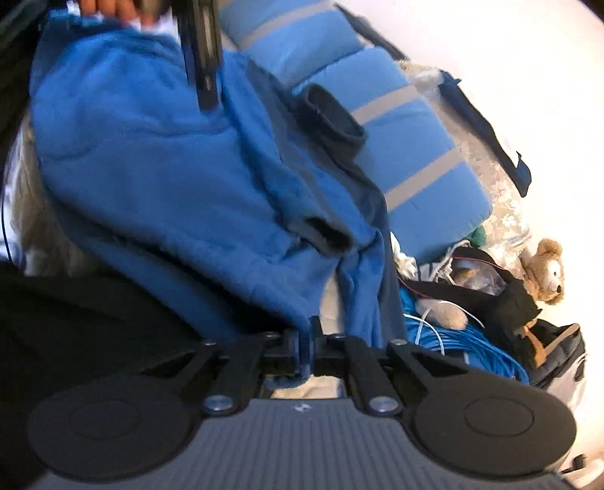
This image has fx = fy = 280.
Operator: Determine whether the point at x=248, y=118 is positioned at a distance of less than 200 millimetres from the camera.
Robot: No
Operator: Determine whether the point at x=406, y=287 is positioned at a distance of less than 440 millimetres from the camera.
Robot: No
Operator: Determine whether the point at x=384, y=313 is positioned at a distance of less than 190 millimetres from the camera.
Robot: No
Operator: Determine whether the point at x=221, y=126 is positioned at a distance of less than 500 millimetres from the camera.
Robot: Yes
Operator: Determine whether the point at x=206, y=236 is positioned at a distance of less than 96 millimetres from the camera.
Robot: No
Operator: Determine whether the point at x=384, y=198 is positioned at a distance of less than 1500 millimetres from the camera.
Robot: Yes
Operator: What's the camera depth reading for the point at x=270, y=85? [millimetres] No need to be exact. Don't use digits.
Robot: Five hundred ninety-seven millimetres
